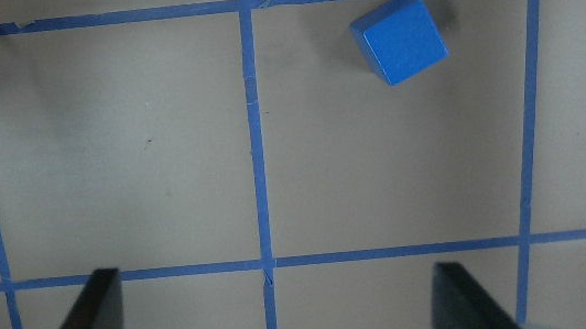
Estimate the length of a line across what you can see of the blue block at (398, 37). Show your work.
Real span ≈ 5.9 cm
Opposite edges: (381, 6), (417, 72)
Span in pixels = √((417 − 381)² + (72 − 6)²) = 75 px
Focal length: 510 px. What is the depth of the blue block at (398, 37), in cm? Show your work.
Distance from the camera = focal length × real span ÷ span in pixels = 510 × 5.9 ÷ 75 = 40.1 cm
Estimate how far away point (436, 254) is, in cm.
47.3
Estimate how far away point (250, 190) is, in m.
0.459
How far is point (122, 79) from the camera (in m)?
0.436
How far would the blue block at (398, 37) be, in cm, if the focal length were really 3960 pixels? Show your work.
Distance from the camera = focal length × real span ÷ span in pixels = 3960 × 5.9 ÷ 75 = 311.5 cm
